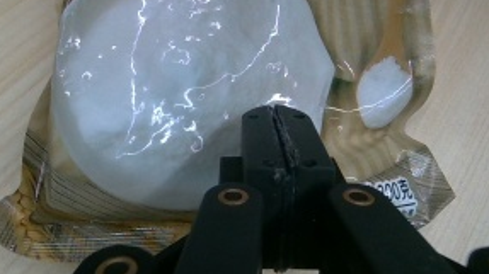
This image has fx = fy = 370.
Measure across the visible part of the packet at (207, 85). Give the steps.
Real span ≈ 12.9 cm
Edge pixels: (48, 85), (431, 85)
Apparent span = 431 − 48 = 383 px
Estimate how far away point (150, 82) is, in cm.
11.0
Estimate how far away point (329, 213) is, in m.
0.069
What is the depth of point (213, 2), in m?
0.122
